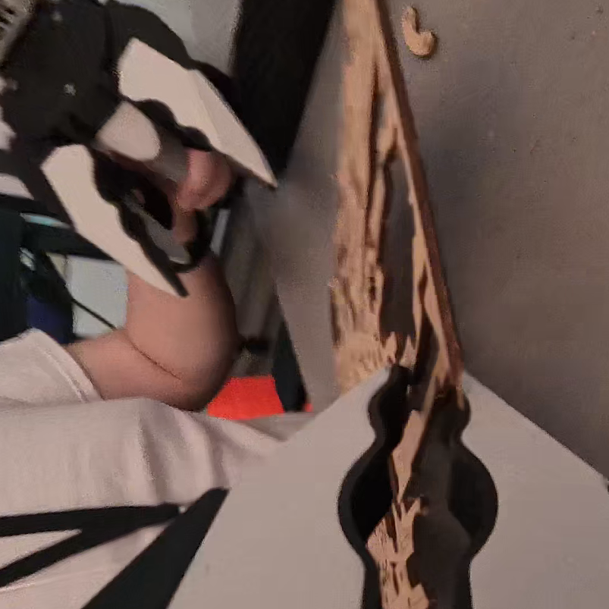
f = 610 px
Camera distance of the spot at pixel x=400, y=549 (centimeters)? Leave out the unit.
21.6
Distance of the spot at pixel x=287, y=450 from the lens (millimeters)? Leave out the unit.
104
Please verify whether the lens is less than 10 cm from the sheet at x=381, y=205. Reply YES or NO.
NO
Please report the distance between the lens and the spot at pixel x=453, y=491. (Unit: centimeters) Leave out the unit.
10.0
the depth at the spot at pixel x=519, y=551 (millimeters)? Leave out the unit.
74
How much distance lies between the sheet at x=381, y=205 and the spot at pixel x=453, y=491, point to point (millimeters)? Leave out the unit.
97
